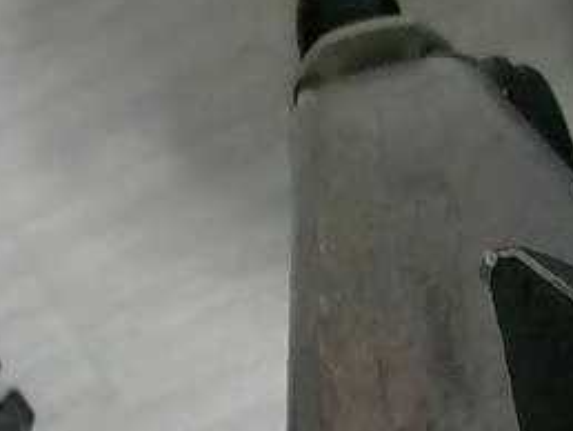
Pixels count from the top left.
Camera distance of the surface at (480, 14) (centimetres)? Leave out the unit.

63.9

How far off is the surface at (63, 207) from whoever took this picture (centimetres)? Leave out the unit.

68.5

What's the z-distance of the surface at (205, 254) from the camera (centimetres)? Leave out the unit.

70.0

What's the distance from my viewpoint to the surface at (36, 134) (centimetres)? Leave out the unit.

66.0

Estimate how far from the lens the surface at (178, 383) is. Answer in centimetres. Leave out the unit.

74.4

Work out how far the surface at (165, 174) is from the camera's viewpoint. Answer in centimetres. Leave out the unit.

67.4

